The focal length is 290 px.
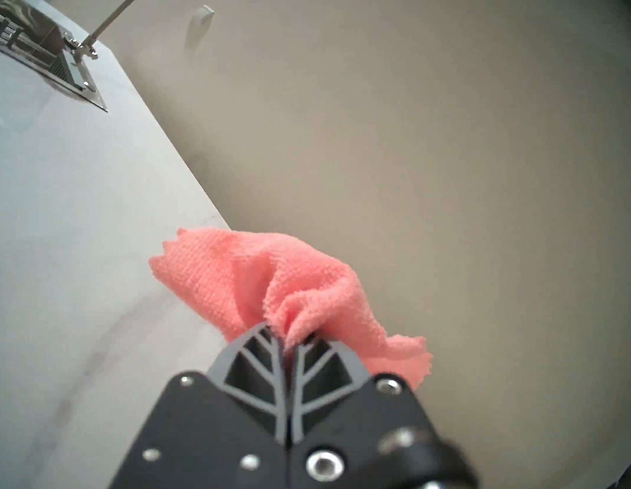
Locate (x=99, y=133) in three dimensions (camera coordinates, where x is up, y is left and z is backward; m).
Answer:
(0.216, 0.412, -0.475)

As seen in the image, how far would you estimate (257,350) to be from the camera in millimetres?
96

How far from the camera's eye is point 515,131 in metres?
0.762

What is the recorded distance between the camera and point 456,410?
750mm

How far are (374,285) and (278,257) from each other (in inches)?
28.80

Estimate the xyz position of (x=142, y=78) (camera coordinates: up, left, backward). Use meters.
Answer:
(0.707, 0.721, -1.055)

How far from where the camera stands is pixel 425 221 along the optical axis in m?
0.798

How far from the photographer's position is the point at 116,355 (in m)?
0.229

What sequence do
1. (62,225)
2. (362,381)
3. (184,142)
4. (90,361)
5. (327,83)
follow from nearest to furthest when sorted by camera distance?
(362,381) < (90,361) < (62,225) < (327,83) < (184,142)

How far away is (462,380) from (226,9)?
5.010 feet

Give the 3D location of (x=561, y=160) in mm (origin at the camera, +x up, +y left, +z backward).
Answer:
(239, -704, -730)

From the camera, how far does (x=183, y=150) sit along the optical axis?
3.205 ft

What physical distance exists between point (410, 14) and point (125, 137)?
94.1 centimetres

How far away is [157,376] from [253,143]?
81.4 centimetres

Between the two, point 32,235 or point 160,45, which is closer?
point 32,235

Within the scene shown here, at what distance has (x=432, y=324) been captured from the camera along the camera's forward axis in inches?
30.69

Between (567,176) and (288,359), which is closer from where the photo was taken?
(288,359)

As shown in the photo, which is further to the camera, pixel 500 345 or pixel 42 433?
pixel 500 345

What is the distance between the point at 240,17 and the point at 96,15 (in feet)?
2.987

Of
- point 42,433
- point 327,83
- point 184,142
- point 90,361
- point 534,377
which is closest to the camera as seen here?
point 42,433

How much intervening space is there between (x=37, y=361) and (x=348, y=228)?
2.468 feet

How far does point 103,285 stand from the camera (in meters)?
0.268

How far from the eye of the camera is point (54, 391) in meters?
0.159
